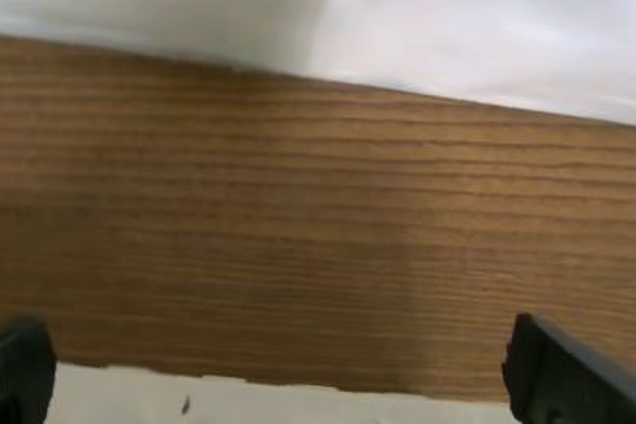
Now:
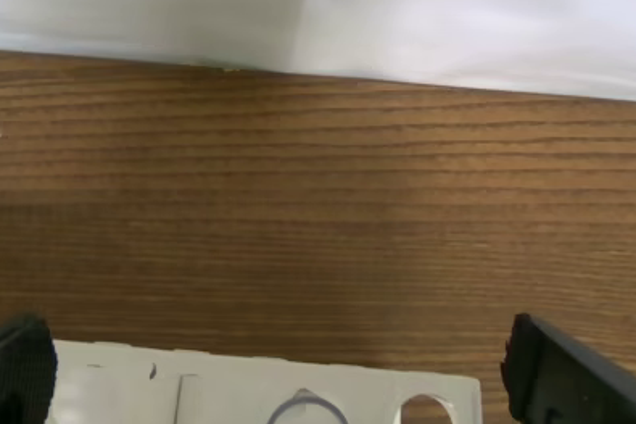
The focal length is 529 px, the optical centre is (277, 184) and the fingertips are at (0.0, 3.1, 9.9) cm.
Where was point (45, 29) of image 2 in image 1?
[36, 13]
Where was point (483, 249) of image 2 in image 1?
[506, 279]
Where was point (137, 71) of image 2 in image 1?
[137, 65]
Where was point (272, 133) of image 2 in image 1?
[283, 141]
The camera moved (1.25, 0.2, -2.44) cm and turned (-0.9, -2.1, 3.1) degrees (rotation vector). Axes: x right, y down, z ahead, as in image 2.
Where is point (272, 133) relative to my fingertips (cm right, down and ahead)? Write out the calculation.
Match in image 1: (283, 141)
Lens distortion: small
Without the rotation = (283, 141) rotated by (0.9, 2.1, -3.1) degrees = (300, 132)
Shift in x = 300 - 272 = 28 px
Pixels from centre = 300 - 277 = 23 px
Depth = (focal length * move right - pixels from centre * move ahead) / shift = (529 * 1.25 - 23 * (-2.44)) / 28 = (661.25 - (-56.12)) / 28 = 717.37 / 28 = 25.6 cm
Right of the camera = (x - centre x) * depth / focal length = (272 - 277) * 25.6 / 529 = -0.2 cm
Down from the camera = (y - centre y) * depth / focal length = (133 - 184) * 25.6 / 529 = -2.5 cm
Offset = (right, down, depth) - fingertips = (-0.2, -2.5, 25.6) - (0.0, 3.1, 9.9) = (-0.2, -5.6, 15.7) cm
Between the fingers? no
